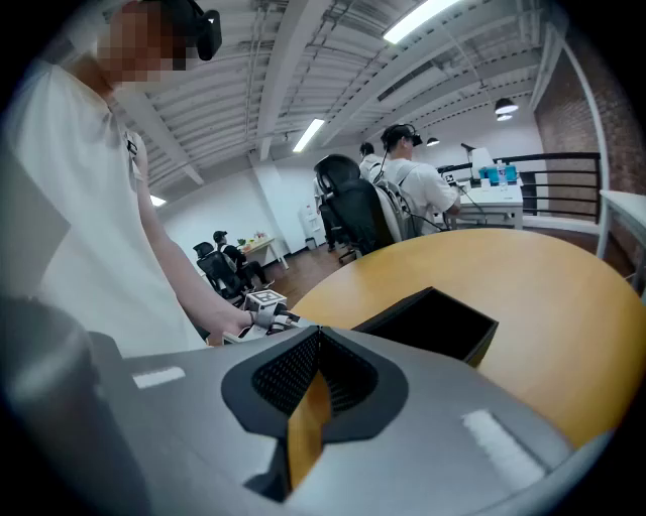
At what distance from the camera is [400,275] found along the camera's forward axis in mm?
485

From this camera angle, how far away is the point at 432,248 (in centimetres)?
54.6

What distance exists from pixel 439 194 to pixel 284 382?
970mm

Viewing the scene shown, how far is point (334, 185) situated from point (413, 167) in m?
0.469

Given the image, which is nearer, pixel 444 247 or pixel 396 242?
pixel 444 247

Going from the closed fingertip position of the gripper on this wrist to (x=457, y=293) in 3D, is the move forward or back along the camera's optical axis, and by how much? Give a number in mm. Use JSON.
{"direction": "forward", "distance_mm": 190}

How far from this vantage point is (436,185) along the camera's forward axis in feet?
2.175

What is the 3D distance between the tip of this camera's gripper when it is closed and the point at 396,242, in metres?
0.744

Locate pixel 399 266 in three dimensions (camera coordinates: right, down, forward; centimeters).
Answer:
(28.5, 4.2, 53.9)

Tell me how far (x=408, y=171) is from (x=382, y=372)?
0.966 meters

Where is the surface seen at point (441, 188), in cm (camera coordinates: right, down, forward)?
(63.2, -35.7, 65.9)

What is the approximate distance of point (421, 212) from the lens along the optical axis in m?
0.762

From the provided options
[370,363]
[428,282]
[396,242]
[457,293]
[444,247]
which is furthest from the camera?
[396,242]

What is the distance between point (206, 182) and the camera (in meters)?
3.216

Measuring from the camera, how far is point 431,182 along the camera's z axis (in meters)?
0.669

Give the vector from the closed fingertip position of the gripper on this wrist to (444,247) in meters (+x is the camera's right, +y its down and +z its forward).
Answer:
(0.483, -0.084, 0.401)

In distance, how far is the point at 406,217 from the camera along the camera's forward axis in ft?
2.391

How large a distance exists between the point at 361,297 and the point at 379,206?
1.284 ft

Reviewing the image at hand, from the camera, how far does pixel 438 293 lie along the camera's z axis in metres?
0.223

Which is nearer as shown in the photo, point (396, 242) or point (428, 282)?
point (428, 282)

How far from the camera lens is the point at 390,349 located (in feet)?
0.234

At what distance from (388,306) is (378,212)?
415 mm

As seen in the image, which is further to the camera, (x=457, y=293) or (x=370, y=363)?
(x=457, y=293)

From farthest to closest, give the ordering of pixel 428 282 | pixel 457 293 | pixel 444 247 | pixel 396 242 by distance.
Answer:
pixel 396 242, pixel 444 247, pixel 428 282, pixel 457 293

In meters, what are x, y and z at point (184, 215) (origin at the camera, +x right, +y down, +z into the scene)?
(-3.683, -1.066, 3.129)

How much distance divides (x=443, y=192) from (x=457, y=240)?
32.9 centimetres
